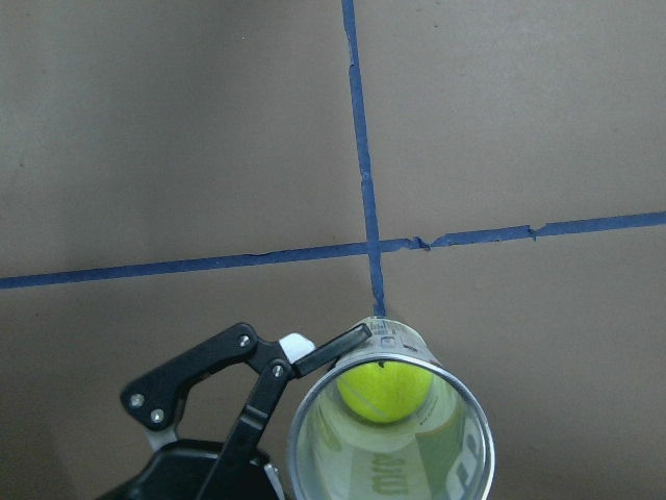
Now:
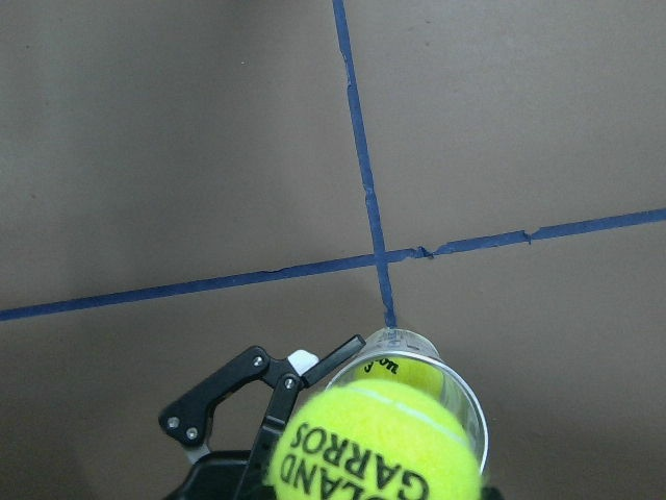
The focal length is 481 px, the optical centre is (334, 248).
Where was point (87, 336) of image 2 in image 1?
[64, 312]
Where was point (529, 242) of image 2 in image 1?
[533, 238]
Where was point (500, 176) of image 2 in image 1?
[505, 167]
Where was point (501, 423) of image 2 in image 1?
[492, 432]
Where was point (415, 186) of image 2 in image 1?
[415, 173]
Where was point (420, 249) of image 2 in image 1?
[416, 240]
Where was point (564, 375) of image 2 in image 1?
[565, 384]
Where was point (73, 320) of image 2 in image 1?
[51, 294]
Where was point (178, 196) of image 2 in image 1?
[167, 172]
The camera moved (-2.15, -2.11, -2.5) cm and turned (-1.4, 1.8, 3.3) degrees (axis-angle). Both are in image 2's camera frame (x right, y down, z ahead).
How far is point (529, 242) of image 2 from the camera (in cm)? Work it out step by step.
Same point in image 1: (533, 238)
Lens distortion: small
Corrected for the turn = (533, 238) rotated by (1.4, -1.8, -3.3) degrees = (515, 216)
Parallax in y = 216 − 242 = -26 px
Pixels from centre = 216 − 248 = -32 px
Depth = (focal length × move down − pixels from centre × move ahead) ÷ parallax = (481 × (-2.11) − (-32) × (-2.5)) ÷ (-26) = (-1014.91 − 80) ÷ (-26) = -1094.91 ÷ (-26) = 42.1 cm
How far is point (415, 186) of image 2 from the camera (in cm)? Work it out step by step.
Same point in image 1: (415, 173)
Lens distortion: small
Corrected for the turn = (415, 173) rotated by (1.4, -1.8, -3.3) degrees = (395, 157)
Parallax in y = 157 − 186 = -29 px
Pixels from centre = 157 − 248 = -91 px
Depth = (focal length × move down − pixels from centre × move ahead) ÷ parallax = (481 × (-2.11) − (-91) × (-2.5)) ÷ (-29) = (-1014.91 − 227.5) ÷ (-29) = -1242.41 ÷ (-29) = 42.8 cm
